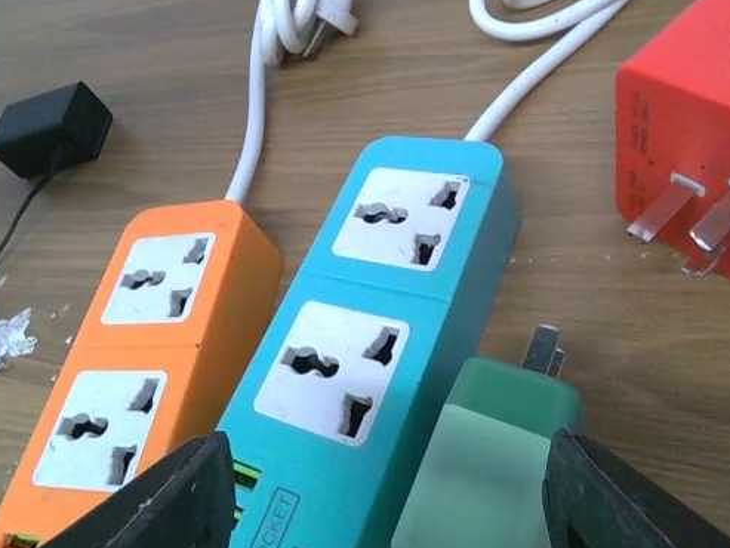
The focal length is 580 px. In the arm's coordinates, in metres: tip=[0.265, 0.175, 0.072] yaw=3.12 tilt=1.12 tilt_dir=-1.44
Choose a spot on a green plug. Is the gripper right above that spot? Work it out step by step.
Green plug: at (471, 530)
Going straight down, the gripper lands at: (427, 504)
Gap right in the picture ≈ 0.008 m
Gap up in the picture ≈ -0.006 m
Picture right, in the arm's axes = (cos(yaw), sin(yaw)) = (cos(3.12), sin(3.12)) = (-1.000, 0.022)
Picture up, in the arm's axes = (-sin(yaw), cos(yaw)) = (-0.022, -1.000)
Move = gap right × picture right + gap up × picture up = 0.008 × (-1.000, 0.022) + (-0.006) × (-0.022, -1.000) = (-0.008, 0.006) m
Goal = tip + move = (0.265, 0.175) + (-0.008, 0.006) = (0.257, 0.181) m
Length of the move = √((-0.008)² + 0.006²) = 0.010 m
Lined up (within 0.02 m)? 0.010 < 0.02, so yes
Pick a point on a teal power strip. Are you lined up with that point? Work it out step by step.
Teal power strip: at (333, 409)
Going straight down, the gripper lands at: (427, 504)
Gap right in the picture ≈ -0.025 m
Gap up in the picture ≈ 0.026 m
Picture right, in the arm's axes = (cos(yaw), sin(yaw)) = (cos(3.12), sin(3.12)) = (-1.000, 0.022)
Picture up, in the arm's axes = (-sin(yaw), cos(yaw)) = (-0.022, -1.000)
Move = gap right × picture right + gap up × picture up = -0.025 × (-1.000, 0.022) + 0.026 × (-0.022, -1.000) = (0.024, -0.027) m
Goal = tip + move = (0.265, 0.175) + (0.024, -0.027) = (0.289, 0.148) m
Length of the move = √(0.024² + (-0.027)²) = 0.036 m
Lined up (within 0.02 m)? 0.036 ≥ 0.02, so no
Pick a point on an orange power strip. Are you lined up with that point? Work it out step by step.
Orange power strip: at (179, 313)
Going straight down, the gripper lands at: (427, 504)
Gap right in the picture ≈ -0.080 m
Gap up in the picture ≈ 0.066 m
Picture right, in the arm's axes = (cos(yaw), sin(yaw)) = (cos(3.12), sin(3.12)) = (-1.000, 0.022)
Picture up, in the arm's axes = (-sin(yaw), cos(yaw)) = (-0.022, -1.000)
Move = gap right × picture right + gap up × picture up = -0.080 × (-1.000, 0.022) + 0.066 × (-0.022, -1.000) = (0.079, -0.068) m
Goal = tip + move = (0.265, 0.175) + (0.079, -0.068) = (0.344, 0.107) m
Length of the move = √(0.079² + (-0.068)²) = 0.104 m
Lined up (within 0.02 m)? 0.104 ≥ 0.02, so no
